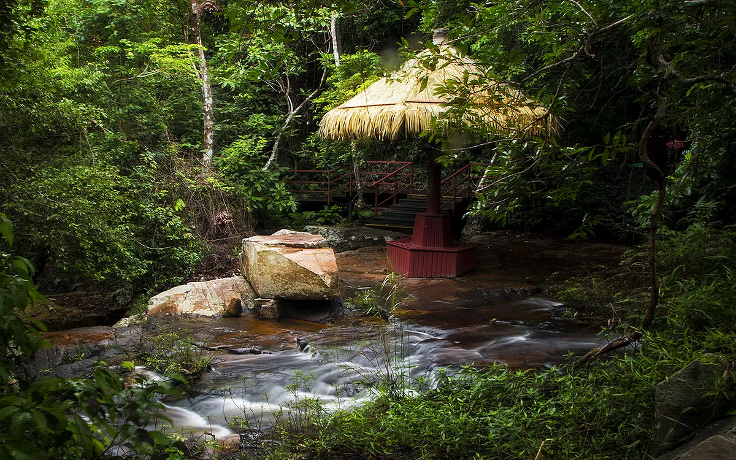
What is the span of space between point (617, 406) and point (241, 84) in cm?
1078

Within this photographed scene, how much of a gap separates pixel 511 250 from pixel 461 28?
786 centimetres

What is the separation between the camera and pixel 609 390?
331 centimetres

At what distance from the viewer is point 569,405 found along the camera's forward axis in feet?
11.0

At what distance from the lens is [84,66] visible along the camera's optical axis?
29.9 feet

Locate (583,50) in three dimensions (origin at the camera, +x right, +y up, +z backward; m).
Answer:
(1.22, 1.01, -3.19)

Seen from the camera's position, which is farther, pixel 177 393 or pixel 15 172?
pixel 15 172

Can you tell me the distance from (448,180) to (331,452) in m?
11.8

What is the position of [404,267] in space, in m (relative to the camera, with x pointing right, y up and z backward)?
(0.54, -0.56, -8.38)

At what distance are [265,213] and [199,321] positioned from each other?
20.2 feet

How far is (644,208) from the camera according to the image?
237 inches

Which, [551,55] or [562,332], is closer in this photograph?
[551,55]

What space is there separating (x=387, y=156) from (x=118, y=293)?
947cm

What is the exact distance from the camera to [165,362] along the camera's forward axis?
191 inches

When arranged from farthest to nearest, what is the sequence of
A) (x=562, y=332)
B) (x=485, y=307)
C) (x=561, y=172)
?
(x=485, y=307) → (x=562, y=332) → (x=561, y=172)

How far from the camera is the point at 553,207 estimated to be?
12.7m

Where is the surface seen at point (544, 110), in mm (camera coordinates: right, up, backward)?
(2294, 1552, -7352)

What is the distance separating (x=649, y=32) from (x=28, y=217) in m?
6.34

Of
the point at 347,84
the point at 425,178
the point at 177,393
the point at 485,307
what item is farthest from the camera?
the point at 425,178

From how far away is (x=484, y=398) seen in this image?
3.72 meters

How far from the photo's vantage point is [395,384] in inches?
165

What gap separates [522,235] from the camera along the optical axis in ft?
43.6

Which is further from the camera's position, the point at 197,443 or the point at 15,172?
the point at 15,172
